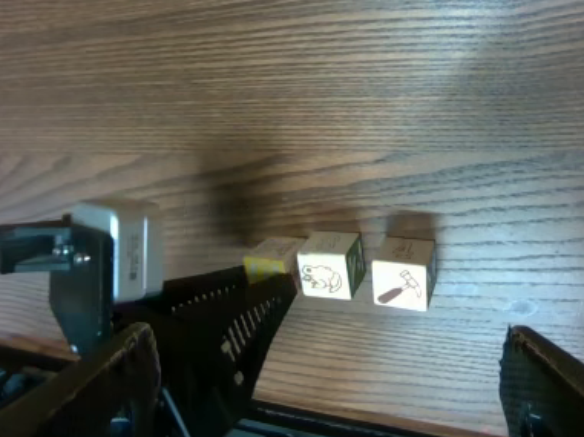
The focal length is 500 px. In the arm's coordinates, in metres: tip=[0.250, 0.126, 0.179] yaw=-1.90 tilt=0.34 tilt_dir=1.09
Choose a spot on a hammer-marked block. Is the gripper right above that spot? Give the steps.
Hammer-marked block: at (403, 264)
Going straight down, the gripper lands at: (449, 111)
Offset right in the image ≈ -0.013 m
Offset up in the image ≈ -0.079 m
Image right, in the arm's axes = (cos(yaw), sin(yaw)) = (cos(-1.90), sin(-1.90)) = (-0.323, -0.946)
Image up, in the arm's axes = (-sin(yaw), cos(yaw)) = (0.946, -0.323)
Move = offset right × image right + offset up × image up = -0.013 × (-0.323, -0.946) + (-0.079) × (0.946, -0.323) = (-0.071, 0.038) m
New position = tip + move = (0.250, 0.126) + (-0.071, 0.038) = (0.179, 0.164) m
Distance to move = √((-0.071)² + 0.038²) = 0.081 m
Lined up (within 0.02 m)? 0.081 ≥ 0.02, so no
